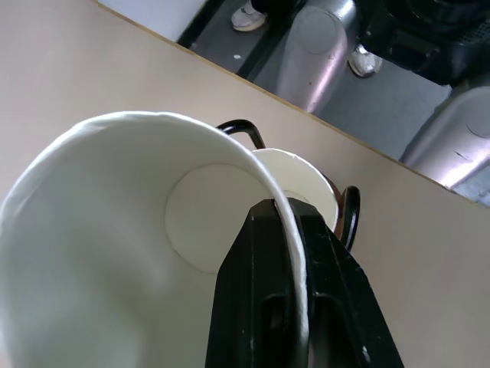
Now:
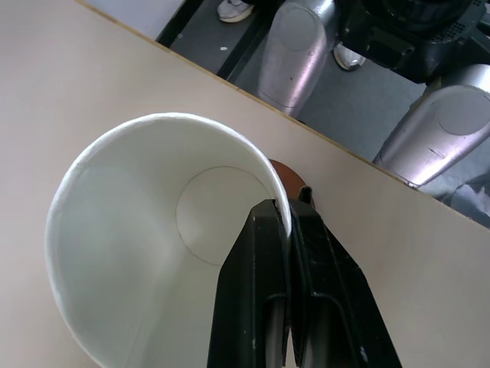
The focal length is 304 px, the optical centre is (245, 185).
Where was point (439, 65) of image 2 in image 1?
[466, 67]
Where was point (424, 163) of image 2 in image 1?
[450, 167]
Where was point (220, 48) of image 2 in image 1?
[234, 56]
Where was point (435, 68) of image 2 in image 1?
[462, 70]
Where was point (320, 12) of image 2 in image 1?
[341, 15]
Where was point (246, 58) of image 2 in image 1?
[260, 66]
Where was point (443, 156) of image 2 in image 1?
[471, 160]
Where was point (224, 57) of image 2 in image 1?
[239, 65]
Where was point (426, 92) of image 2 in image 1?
[452, 94]
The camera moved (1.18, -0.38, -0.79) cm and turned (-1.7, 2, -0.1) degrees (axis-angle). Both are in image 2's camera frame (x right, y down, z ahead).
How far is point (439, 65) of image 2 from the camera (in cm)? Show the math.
Match in image 1: (466, 67)
Lens distortion: small
With the camera's turn undone = (466, 67) rotated by (1.7, -2, 0.1) degrees = (453, 60)
Parallax in x = 453 - 439 = 14 px
Pixels from centre = 453 - 245 = 208 px
Depth = (focal length · move right - pixels from centre · move ahead) / parallax = (304 · 1.18 - 208 · (-0.79)) / 14 = (358.72 - (-164.32)) / 14 = 523.04 / 14 = 37.4 cm
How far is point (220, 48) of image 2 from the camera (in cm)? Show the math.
Match in image 1: (234, 56)
Lens distortion: small
With the camera's turn undone = (234, 56) rotated by (1.7, -2, 0.1) degrees = (223, 45)
Parallax in x = 223 - 220 = 3 px, too small to triangulate
Depth by eye ≈ 98.8 cm
